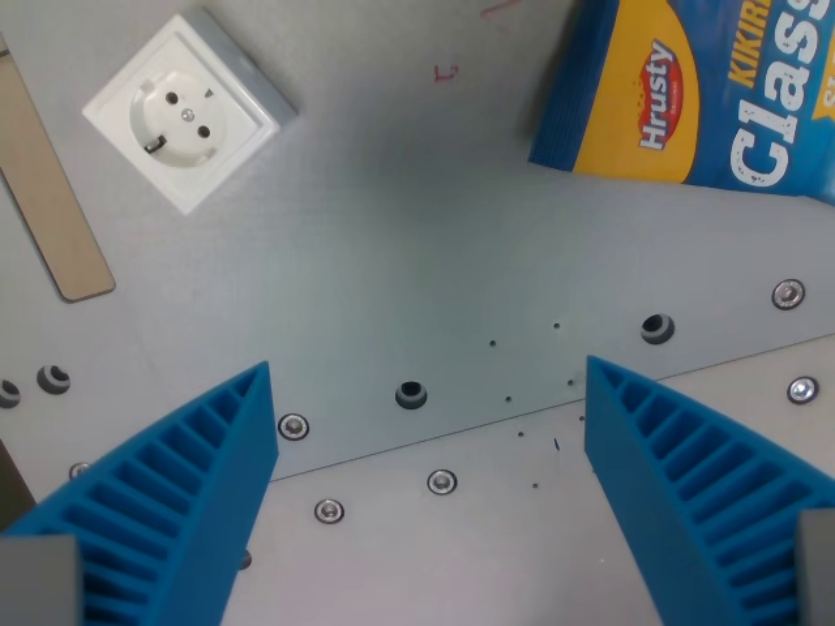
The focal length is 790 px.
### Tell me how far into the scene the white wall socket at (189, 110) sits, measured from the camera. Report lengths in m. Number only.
0.351

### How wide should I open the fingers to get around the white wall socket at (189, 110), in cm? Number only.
7.2

